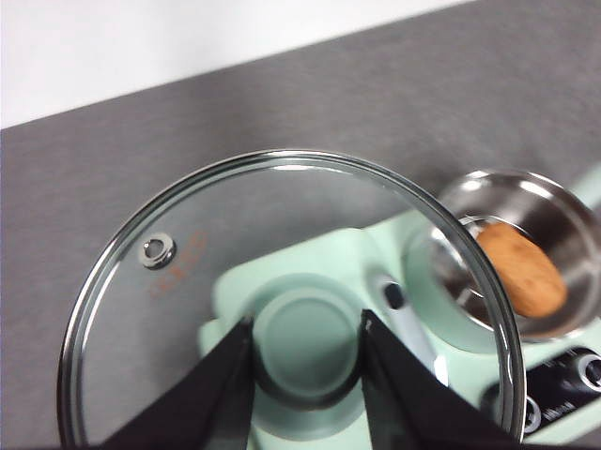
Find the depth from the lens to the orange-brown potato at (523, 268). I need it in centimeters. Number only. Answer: 36
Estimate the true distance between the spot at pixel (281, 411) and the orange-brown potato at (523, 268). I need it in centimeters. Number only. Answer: 31
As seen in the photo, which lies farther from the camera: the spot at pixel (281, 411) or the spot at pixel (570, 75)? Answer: spot at pixel (570, 75)
